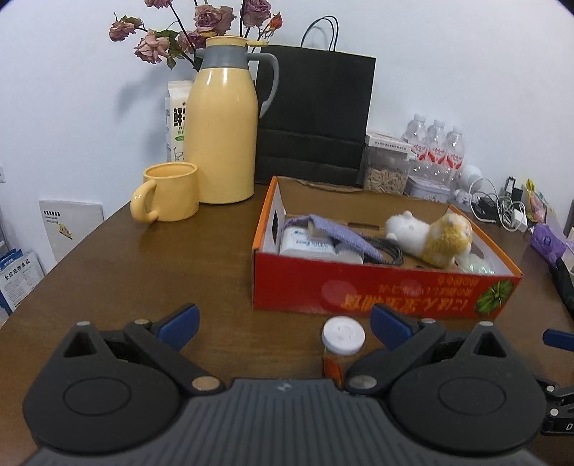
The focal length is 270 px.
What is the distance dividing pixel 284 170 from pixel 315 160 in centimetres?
7.4

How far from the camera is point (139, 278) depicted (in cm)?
28.1

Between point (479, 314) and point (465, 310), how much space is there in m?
0.030

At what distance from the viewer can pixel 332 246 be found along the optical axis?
0.300m

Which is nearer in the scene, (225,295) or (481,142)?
(225,295)

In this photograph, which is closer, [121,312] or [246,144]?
[121,312]

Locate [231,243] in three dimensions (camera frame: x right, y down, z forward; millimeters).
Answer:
(-75, 6, 369)

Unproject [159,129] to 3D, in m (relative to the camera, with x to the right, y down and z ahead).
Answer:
(-0.357, -0.311, 0.656)

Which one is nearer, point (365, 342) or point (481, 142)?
point (365, 342)

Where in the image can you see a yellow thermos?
(222, 122)

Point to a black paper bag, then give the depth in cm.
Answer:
(312, 114), 53.0 cm

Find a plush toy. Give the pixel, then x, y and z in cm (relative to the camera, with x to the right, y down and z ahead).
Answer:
[430, 234], at (20.2, -0.6, 33.4)

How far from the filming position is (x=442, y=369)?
0.058m

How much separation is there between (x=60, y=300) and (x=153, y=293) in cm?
12.4

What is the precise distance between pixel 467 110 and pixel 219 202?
0.710m

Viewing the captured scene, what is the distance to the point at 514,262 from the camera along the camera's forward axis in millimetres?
405

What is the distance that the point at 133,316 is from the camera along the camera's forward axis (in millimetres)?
231

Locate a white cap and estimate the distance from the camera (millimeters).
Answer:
[342, 340], 225 millimeters

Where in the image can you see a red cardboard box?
[380,286]

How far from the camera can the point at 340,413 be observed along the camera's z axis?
4.8 cm

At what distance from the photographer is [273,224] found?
1.064 ft

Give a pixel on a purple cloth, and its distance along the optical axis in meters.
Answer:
(340, 233), 0.300 meters

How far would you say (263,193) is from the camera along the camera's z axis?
1.788 ft
